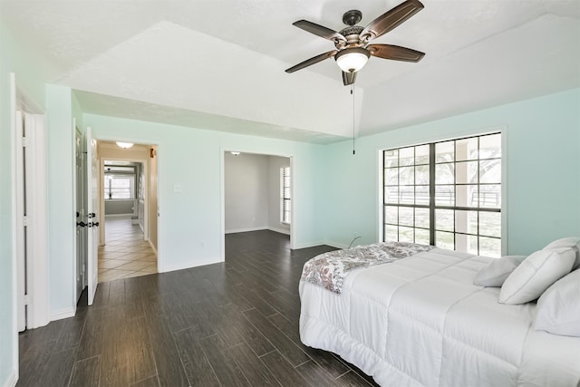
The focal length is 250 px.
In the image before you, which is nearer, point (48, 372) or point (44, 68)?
point (48, 372)

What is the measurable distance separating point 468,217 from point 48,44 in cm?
531

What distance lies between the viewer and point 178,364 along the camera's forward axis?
1.94m

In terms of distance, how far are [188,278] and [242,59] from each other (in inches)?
123

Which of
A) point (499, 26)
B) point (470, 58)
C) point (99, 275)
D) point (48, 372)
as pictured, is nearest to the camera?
point (48, 372)

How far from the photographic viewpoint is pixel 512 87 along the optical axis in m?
2.92

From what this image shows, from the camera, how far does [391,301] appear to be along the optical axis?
1.64 metres

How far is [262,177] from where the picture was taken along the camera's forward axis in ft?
27.3

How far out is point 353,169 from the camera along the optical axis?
5211 millimetres

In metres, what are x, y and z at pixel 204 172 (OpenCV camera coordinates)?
(-1.51, -0.37, 4.38)

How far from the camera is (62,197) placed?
105 inches

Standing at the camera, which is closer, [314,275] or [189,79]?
[314,275]

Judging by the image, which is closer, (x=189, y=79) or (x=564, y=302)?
(x=564, y=302)

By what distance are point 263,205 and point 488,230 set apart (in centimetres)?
607

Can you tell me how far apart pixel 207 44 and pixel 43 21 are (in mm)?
1232

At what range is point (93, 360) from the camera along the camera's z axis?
1.98 m

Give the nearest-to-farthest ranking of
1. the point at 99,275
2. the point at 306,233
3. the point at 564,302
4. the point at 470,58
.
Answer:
the point at 564,302 < the point at 470,58 < the point at 99,275 < the point at 306,233

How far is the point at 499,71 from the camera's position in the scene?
2.78m

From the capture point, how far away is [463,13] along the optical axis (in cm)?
208

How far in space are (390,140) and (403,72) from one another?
4.94ft

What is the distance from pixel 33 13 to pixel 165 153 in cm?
236

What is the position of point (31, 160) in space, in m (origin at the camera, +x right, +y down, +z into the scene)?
(-2.51, -0.32, 2.41)

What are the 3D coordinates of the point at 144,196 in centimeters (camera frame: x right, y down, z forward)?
(-376, 7, 641)
